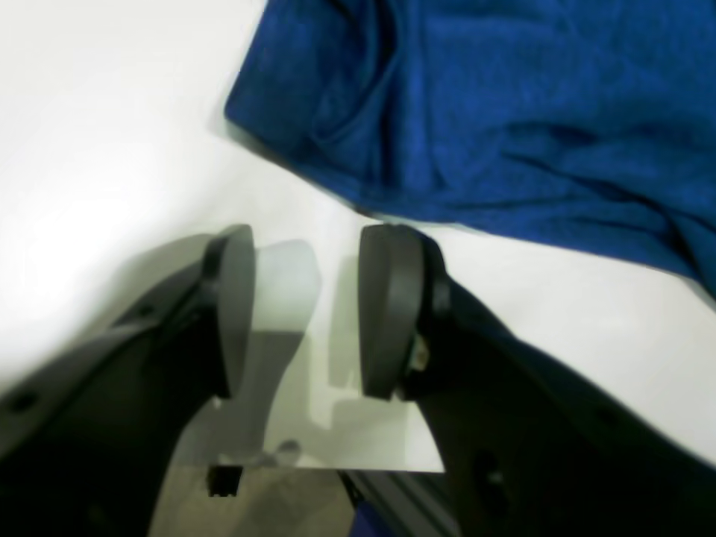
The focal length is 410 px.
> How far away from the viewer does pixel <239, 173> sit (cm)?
about 14.1 centimeters
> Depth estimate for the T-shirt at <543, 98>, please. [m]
about 0.163 meters
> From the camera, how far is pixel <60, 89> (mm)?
about 118 millimeters
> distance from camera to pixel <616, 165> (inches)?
about 7.1 inches
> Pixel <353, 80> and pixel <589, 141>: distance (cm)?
about 10.3 centimeters
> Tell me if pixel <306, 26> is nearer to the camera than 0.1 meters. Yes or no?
no
